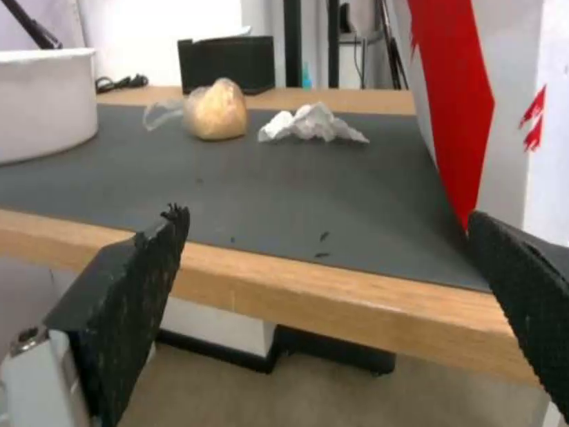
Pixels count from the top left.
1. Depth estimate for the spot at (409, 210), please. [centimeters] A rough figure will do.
28 cm.
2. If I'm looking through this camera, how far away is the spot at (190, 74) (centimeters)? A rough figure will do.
86 cm.
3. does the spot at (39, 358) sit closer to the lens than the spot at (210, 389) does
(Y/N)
Y.
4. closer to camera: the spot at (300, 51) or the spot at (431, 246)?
The spot at (431, 246).
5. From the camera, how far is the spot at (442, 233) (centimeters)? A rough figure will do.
25 cm.
